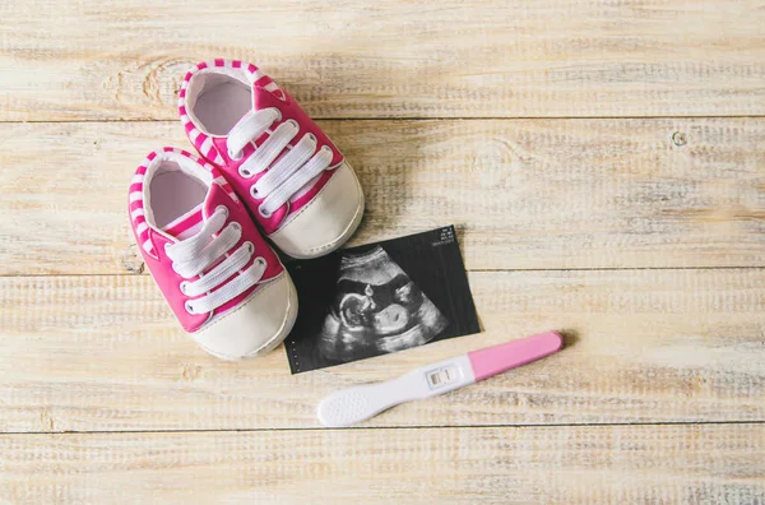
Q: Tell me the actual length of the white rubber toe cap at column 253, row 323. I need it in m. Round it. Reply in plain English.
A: In real life, the white rubber toe cap at column 253, row 323 is about 0.05 m long.
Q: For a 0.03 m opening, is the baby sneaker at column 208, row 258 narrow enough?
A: No
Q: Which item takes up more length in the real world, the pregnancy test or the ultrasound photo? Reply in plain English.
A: When sizing up the pregnancy test and the ultrasound photo, the larger one is the pregnancy test.
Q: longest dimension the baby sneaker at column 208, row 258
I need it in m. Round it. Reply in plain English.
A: The length of the baby sneaker at column 208, row 258 is about 0.11 m.
